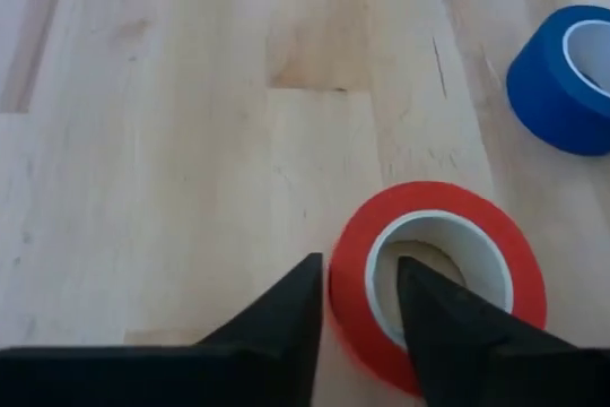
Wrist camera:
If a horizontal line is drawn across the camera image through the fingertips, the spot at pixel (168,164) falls above it.
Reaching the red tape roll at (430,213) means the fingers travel 2 cm to the right, 2 cm up and 0 cm forward.
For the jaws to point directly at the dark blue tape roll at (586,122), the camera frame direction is up.
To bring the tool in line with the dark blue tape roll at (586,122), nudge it right.
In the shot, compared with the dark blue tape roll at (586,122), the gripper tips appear lower.
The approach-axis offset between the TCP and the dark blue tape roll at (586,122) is 5 cm.
